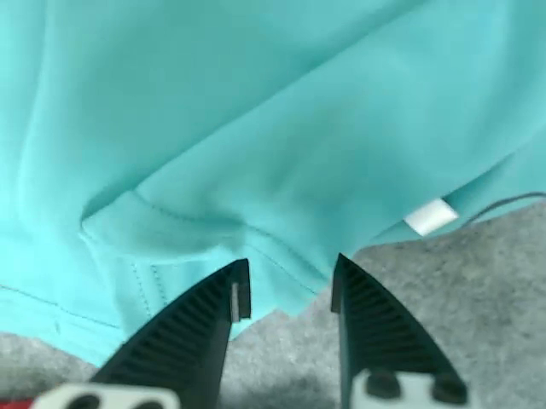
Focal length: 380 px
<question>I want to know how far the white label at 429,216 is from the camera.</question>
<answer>approximately 13.3 centimeters</answer>
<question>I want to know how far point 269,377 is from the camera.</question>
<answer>approximately 17.8 centimeters</answer>
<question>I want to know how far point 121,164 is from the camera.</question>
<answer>approximately 13.1 centimeters</answer>
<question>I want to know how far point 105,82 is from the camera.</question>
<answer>approximately 12.1 centimeters</answer>
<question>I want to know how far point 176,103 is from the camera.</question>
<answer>approximately 12.4 centimeters</answer>
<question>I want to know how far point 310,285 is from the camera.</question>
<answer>approximately 14.2 centimeters</answer>
